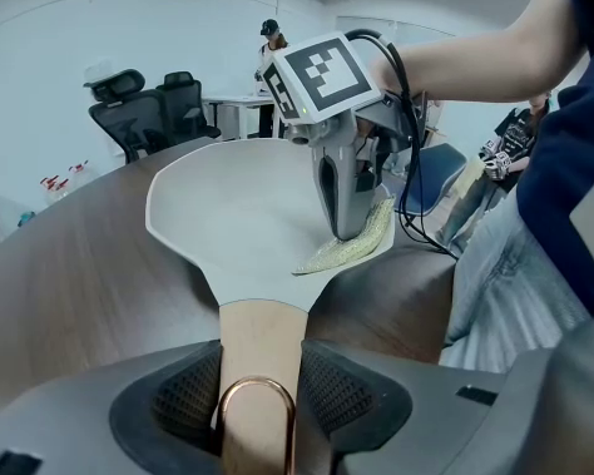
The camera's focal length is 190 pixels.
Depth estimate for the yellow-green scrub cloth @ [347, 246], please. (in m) 0.198
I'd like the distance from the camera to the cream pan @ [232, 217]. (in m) 0.295
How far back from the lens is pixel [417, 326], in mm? 219
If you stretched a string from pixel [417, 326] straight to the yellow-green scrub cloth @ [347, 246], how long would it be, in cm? 15.1
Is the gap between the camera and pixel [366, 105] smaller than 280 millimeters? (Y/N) Y
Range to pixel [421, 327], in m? 0.219
